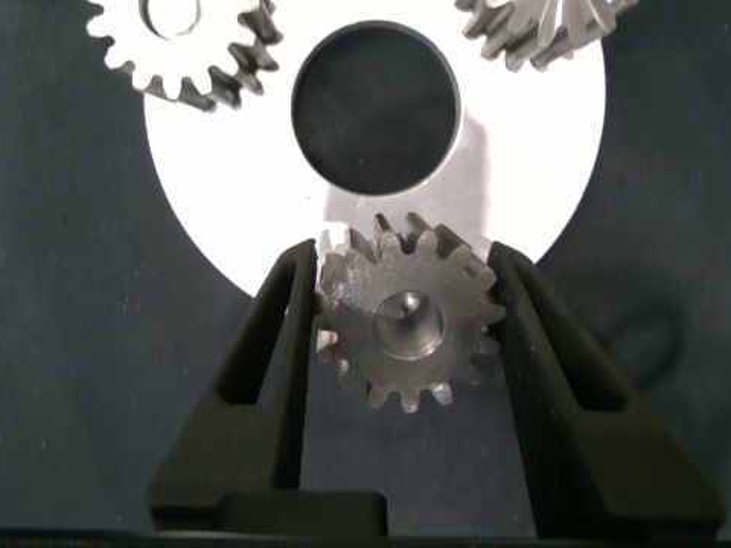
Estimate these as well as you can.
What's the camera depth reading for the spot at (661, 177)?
16.3 centimeters
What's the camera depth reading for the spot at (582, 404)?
8.8 centimeters
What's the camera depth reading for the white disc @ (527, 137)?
15.3 centimeters
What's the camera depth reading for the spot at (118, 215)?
15.9 centimeters
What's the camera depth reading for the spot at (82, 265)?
16.2 centimeters
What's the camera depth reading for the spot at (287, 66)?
14.7 centimeters
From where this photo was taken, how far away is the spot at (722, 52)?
15.6 centimeters
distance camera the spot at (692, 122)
16.0 centimeters
